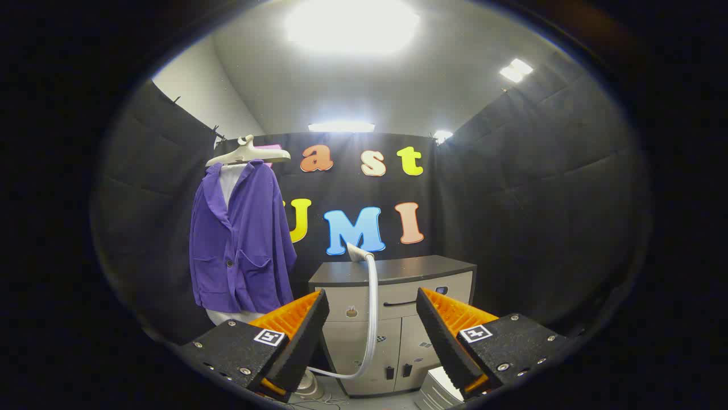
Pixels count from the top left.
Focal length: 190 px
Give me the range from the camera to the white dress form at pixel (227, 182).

The camera is 0.505m from the white dress form at pixel (227, 182).

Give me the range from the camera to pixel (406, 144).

The camera is 1.313m from pixel (406, 144).

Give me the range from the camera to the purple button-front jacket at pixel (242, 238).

The camera is 0.440m from the purple button-front jacket at pixel (242, 238).

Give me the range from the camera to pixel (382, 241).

The camera is 1.084m from pixel (382, 241).

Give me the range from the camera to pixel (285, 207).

The camera is 1.035m from pixel (285, 207).

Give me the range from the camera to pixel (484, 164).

The camera is 0.803m from pixel (484, 164).

